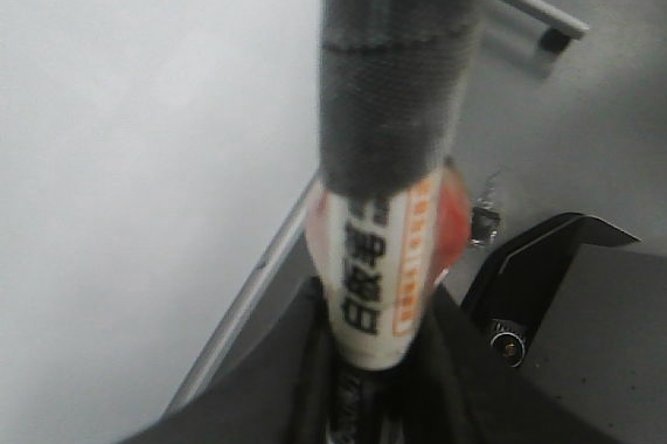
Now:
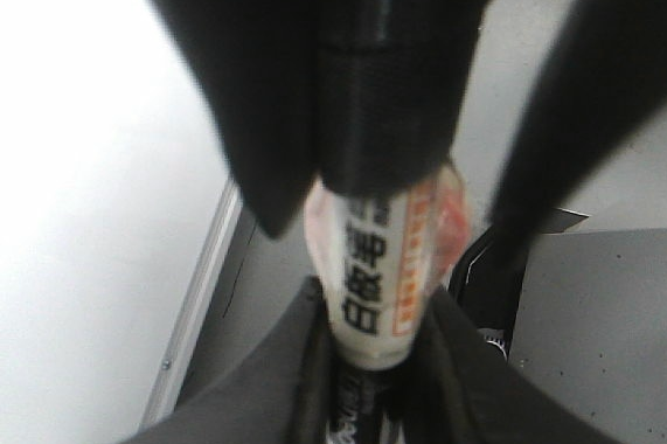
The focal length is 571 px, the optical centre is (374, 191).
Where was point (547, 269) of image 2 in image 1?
[592, 279]
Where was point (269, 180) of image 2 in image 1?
moved
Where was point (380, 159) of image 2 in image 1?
moved
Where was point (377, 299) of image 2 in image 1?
moved
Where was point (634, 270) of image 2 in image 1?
out of view
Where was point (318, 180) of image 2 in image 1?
moved
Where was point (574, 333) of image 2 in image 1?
[607, 345]
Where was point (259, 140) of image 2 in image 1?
moved
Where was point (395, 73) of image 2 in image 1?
moved
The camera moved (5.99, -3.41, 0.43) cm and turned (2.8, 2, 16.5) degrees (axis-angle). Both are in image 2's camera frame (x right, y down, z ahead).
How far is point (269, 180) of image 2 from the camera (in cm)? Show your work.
In image 1: it moved, so can't triangulate
Depth ≈ 7.8 cm
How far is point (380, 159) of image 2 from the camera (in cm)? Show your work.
In image 1: it moved, so can't triangulate
Depth ≈ 7.3 cm
